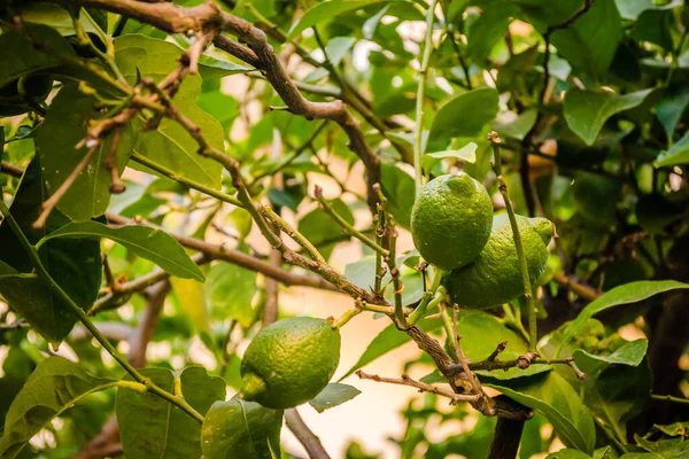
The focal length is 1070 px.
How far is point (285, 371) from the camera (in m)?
0.59
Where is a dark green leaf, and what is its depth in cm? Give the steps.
Location: (139, 244)
Endpoints: (64, 225), (202, 273)
Size in the image = √((202 − 64)² + (273 − 225)²) = 146 px
Real size ≈ 9.0 cm
Depth = focal length × real size / size in the image = 1070 × 9.0 / 146 = 66.0 cm
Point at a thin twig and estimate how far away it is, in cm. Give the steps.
Location: (419, 387)
Endpoints: (356, 372), (477, 399)
Size in the image = √((477 − 356)² + (399 − 372)²) = 124 px
Real size ≈ 7.2 cm
Depth = focal length × real size / size in the image = 1070 × 7.2 / 124 = 62.1 cm
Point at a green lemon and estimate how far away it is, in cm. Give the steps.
Location: (501, 264)
Endpoints: (457, 303), (550, 222)
Size in the image = √((550 − 457)² + (303 − 222)²) = 123 px
Real size ≈ 7.4 cm
Depth = focal length × real size / size in the image = 1070 × 7.4 / 123 = 64.4 cm
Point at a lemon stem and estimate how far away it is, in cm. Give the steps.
Location: (516, 236)
Endpoints: (493, 131), (534, 349)
Size in the image = √((534 − 493)² + (349 − 131)²) = 222 px
Real size ≈ 12.7 cm
Depth = focal length × real size / size in the image = 1070 × 12.7 / 222 = 61.2 cm
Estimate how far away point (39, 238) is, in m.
0.69
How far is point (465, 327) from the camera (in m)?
0.76
